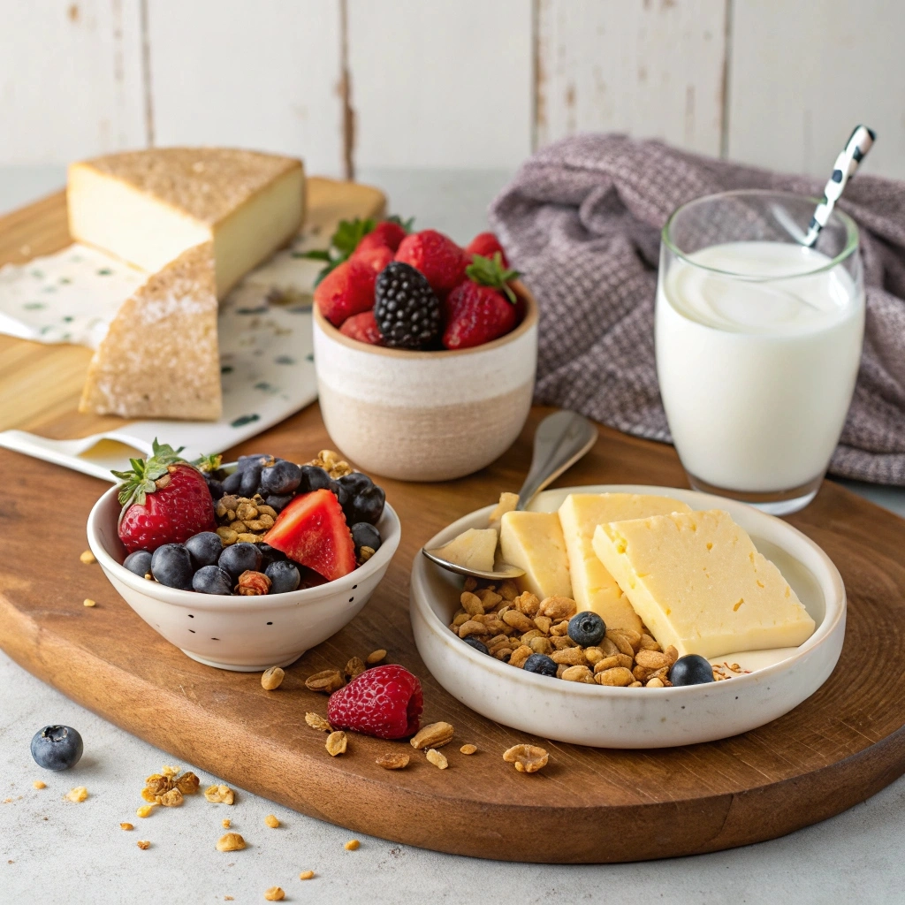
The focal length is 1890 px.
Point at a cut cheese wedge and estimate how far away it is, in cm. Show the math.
Position in the image: (187, 205)
Endpoints: (68, 203), (303, 208)
Span in pixels = √((303 - 68)² + (208 - 203)²) = 235 px
Actual span ≈ 12.3 cm
Distance from the camera = focal length · actual span / span in pixels = 1890 · 12.3 / 235 = 98.9 cm
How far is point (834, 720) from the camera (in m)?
0.649
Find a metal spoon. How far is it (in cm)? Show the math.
Position in the image: (542, 472)
Endpoints: (464, 574), (581, 415)
Span in pixels = √((581 - 464)² + (574 - 415)²) = 197 px
Actual span ≈ 8.4 cm
Distance from the camera = focal length · actual span / span in pixels = 1890 · 8.4 / 197 = 80.6 cm
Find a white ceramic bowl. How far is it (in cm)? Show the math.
Position in the image: (625, 703)
Endpoints: (425, 663), (841, 641)
Span in pixels = √((841 - 425)² + (663 - 641)²) = 417 px
Actual span ≈ 14.0 cm
Distance from the camera = focal length · actual span / span in pixels = 1890 · 14.0 / 417 = 63.5 cm
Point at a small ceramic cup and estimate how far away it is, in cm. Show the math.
Position in the image: (426, 401)
Endpoints: (322, 408), (533, 391)
Span in pixels = √((533 - 322)² + (408 - 391)²) = 212 px
Actual span ≈ 8.7 cm
Distance from the camera = focal length · actual span / span in pixels = 1890 · 8.7 / 212 = 77.6 cm
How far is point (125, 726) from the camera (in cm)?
66.8
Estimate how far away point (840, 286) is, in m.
0.743
